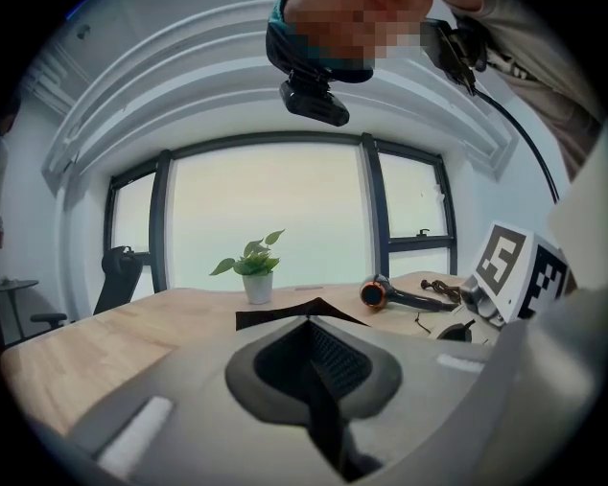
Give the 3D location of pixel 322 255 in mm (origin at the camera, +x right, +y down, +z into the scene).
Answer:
(130, 87, 993)

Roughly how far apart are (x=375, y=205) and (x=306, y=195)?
19.63 inches

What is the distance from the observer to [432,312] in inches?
10.70

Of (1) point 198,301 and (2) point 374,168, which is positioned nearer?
(1) point 198,301

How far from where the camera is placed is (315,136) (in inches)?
37.81

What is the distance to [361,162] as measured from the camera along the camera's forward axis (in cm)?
102.4

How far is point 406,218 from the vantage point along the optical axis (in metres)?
1.03

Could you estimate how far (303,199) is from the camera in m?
0.99

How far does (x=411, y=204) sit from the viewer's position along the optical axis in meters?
1.04

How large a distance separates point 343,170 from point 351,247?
0.60m

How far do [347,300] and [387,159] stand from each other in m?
1.21

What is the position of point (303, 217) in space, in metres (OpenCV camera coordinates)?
(-0.003, -0.180, 0.988)

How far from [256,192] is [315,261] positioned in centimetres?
63.9

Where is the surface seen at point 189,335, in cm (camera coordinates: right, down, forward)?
(-25.8, 20.8, 24.0)

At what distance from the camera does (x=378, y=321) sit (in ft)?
0.95

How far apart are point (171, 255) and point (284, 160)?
1146 millimetres

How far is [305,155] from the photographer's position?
3.272 ft

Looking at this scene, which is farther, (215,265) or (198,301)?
(215,265)

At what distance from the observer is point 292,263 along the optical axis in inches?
38.46

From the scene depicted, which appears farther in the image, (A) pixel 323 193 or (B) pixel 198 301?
(A) pixel 323 193

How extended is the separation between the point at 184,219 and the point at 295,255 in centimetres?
90.5
